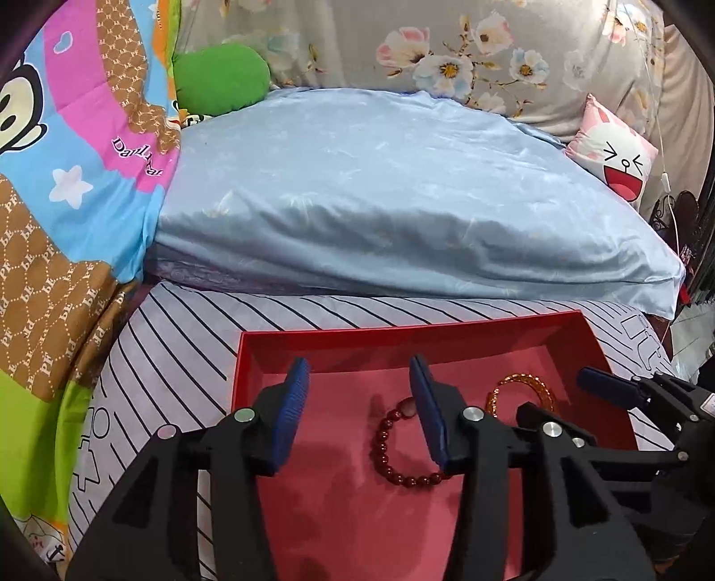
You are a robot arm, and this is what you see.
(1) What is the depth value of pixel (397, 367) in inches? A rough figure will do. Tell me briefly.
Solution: Roughly 7 in from the viewpoint.
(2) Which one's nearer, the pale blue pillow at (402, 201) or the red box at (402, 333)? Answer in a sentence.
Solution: The red box is in front.
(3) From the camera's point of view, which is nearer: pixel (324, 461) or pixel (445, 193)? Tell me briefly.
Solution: Pixel (324, 461), by the look of it.
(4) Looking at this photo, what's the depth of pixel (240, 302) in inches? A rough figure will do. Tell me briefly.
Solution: Somewhere near 9 in.
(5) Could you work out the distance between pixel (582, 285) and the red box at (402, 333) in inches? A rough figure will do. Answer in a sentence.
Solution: That's roughly 14 in.
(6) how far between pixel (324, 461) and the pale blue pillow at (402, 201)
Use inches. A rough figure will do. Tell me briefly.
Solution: Looks like 10 in.
